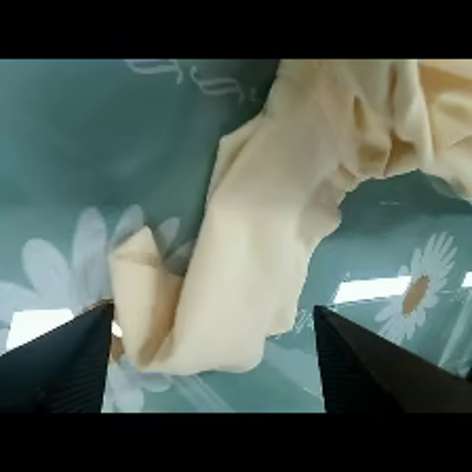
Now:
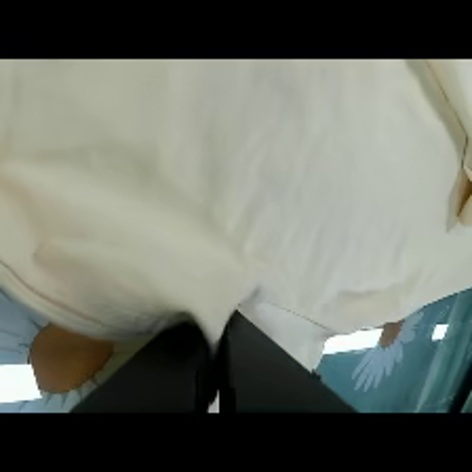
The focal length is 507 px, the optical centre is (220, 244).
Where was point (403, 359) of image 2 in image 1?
[426, 322]
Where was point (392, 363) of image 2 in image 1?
[414, 329]
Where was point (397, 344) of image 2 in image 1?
[420, 310]
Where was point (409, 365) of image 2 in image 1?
[432, 327]
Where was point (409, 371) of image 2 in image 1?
[432, 333]
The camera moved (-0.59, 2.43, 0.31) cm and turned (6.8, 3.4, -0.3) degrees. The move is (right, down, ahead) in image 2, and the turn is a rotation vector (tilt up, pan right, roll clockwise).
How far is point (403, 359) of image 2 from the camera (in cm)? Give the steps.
Match in image 1: (426, 322)
Lens distortion: small
With the camera's turn undone = (426, 322) rotated by (-6.8, -3.4, 0.3) degrees = (396, 384)
Shift in y = 384 - 359 = 25 px
Pixels from centre = 384 - 244 = 140 px
Depth = (focal length * move down - pixels from centre * move ahead) / shift = (507 * 2.43 - 140 * 0.31) / 25 = (1232.01 - 43.4) / 25 = 1188.61 / 25 = 47.5 cm
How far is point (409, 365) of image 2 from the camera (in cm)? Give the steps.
Match in image 1: (432, 327)
Lens distortion: small
With the camera's turn undone = (432, 327) rotated by (-6.8, -3.4, 0.3) degrees = (402, 389)
Shift in y = 389 - 365 = 24 px
Pixels from centre = 389 - 244 = 145 px
Depth = (focal length * move down - pixels from centre * move ahead) / shift = (507 * 2.43 - 145 * 0.31) / 24 = (1232.01 - 44.95) / 24 = 1187.06 / 24 = 49.5 cm
